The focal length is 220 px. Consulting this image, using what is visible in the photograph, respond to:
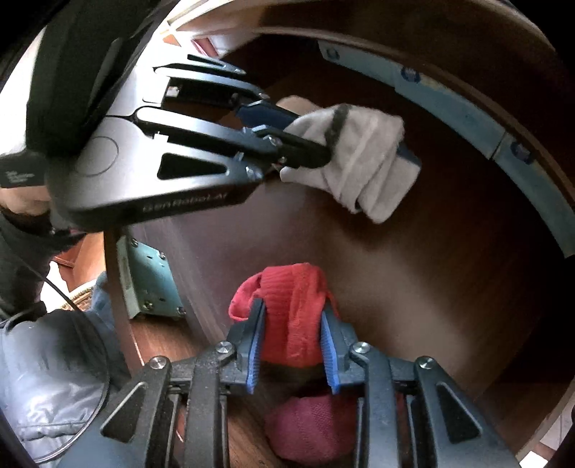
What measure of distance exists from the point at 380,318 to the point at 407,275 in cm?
3.4

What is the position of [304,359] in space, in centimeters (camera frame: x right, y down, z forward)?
(0.7, 5.9, 10.5)

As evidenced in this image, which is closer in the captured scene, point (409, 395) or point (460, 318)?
point (409, 395)

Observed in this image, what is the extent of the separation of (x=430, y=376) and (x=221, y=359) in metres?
0.079

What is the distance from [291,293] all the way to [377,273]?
6.4 centimetres

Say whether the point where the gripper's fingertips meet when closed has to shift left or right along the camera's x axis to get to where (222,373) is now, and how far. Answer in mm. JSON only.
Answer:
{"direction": "left", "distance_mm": 26}

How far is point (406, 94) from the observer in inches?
6.55

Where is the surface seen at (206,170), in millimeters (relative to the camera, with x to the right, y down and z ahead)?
(-32, -30, 77)

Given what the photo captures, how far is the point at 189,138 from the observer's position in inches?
2.91

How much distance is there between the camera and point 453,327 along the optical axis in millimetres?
114

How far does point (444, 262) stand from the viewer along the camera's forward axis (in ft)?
0.418

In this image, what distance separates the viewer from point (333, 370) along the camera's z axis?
0.072 metres

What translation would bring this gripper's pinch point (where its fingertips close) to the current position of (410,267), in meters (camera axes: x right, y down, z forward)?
(0.081, -0.023, 0.005)

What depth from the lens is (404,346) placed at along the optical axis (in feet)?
0.398

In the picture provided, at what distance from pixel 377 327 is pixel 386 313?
11mm

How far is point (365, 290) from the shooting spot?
0.139m

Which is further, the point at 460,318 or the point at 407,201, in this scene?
the point at 407,201

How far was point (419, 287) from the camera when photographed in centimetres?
12.9

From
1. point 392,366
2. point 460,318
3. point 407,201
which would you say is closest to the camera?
point 392,366

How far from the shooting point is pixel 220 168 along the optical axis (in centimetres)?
7.8

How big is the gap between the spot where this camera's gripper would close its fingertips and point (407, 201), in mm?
113

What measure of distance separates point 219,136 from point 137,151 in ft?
0.114

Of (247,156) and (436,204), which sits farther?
(436,204)

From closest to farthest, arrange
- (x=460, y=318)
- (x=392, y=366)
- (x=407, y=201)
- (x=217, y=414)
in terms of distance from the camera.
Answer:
(x=217, y=414) < (x=392, y=366) < (x=460, y=318) < (x=407, y=201)

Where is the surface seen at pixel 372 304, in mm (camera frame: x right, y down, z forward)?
(54, 38, 135)

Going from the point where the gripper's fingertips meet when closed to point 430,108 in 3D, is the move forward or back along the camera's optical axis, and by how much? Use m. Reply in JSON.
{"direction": "forward", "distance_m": 0.026}

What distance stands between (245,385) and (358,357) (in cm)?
4.3
